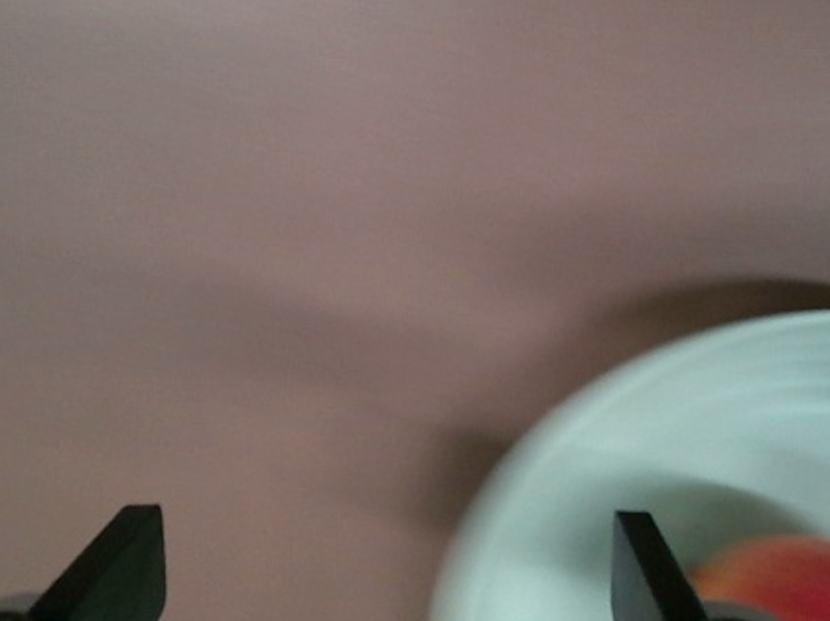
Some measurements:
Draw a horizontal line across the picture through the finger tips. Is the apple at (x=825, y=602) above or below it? below
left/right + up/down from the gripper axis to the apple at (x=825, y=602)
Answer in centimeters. 11.5 to the right and 4.1 down
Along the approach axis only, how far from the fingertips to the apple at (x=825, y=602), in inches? 1.5
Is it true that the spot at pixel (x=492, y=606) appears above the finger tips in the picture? no
